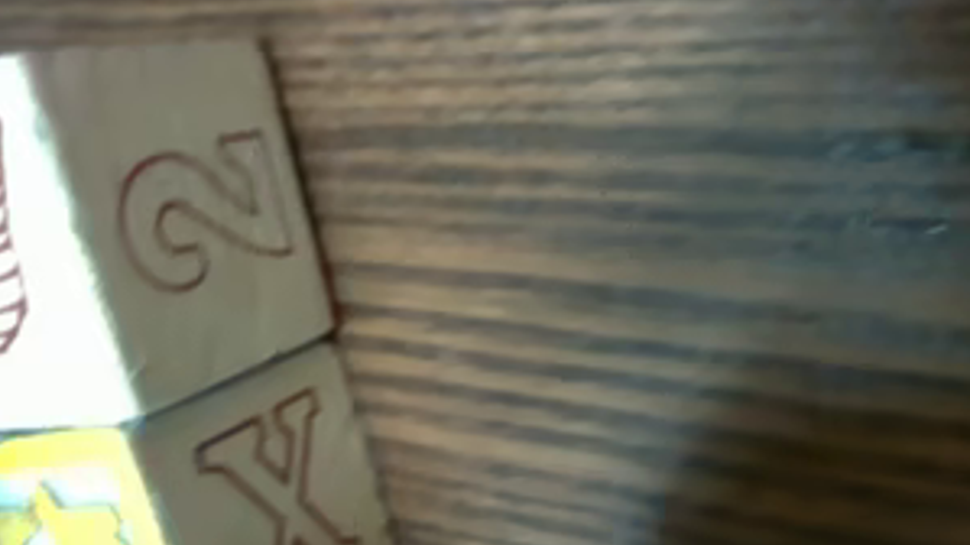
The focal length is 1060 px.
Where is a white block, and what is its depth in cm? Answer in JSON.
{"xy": [66, 183], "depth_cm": 8.3}
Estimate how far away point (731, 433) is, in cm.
9.8
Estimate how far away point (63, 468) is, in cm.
9.4
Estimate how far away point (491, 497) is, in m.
0.11
